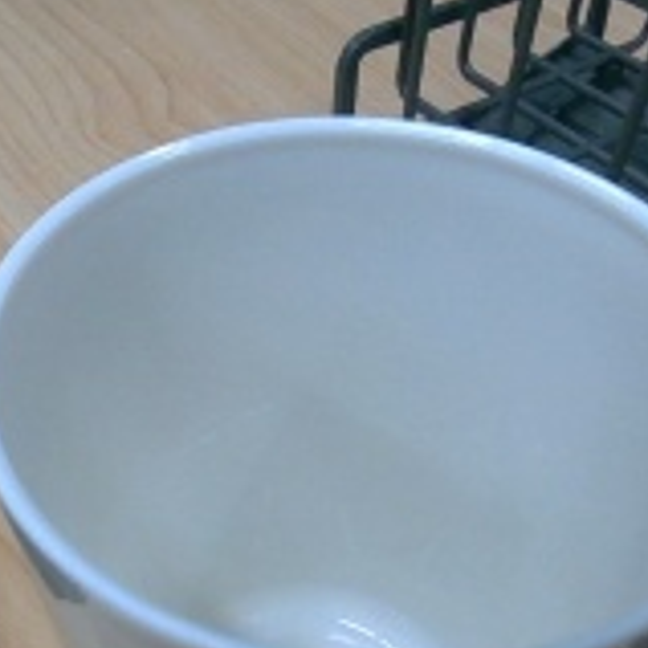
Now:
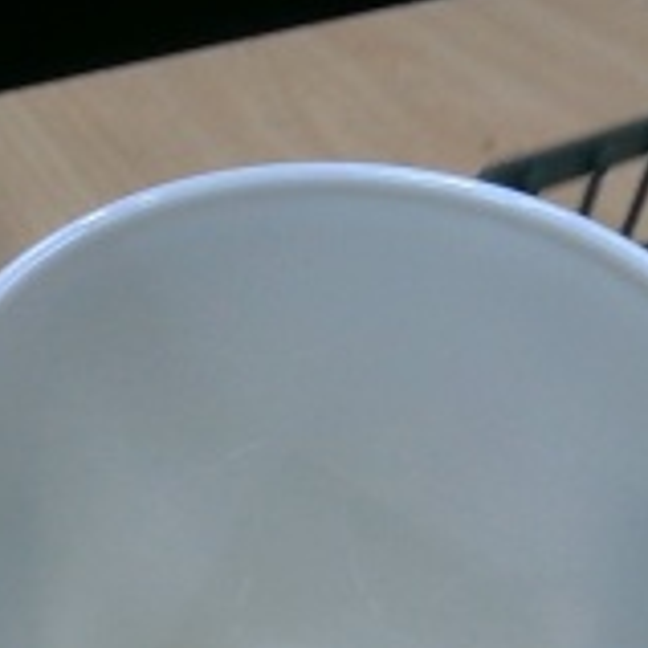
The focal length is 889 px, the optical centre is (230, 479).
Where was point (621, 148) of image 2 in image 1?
out of view
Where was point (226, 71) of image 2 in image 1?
out of view
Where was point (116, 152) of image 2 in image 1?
out of view
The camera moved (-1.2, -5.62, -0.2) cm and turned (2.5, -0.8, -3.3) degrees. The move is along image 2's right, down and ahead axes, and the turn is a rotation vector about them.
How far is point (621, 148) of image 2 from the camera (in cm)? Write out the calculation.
Same point in image 1: out of view, so can't triangulate
Depth ≈ 19.1 cm
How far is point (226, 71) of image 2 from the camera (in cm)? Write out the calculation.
Same point in image 1: out of view, so can't triangulate
Depth ≈ 43.1 cm
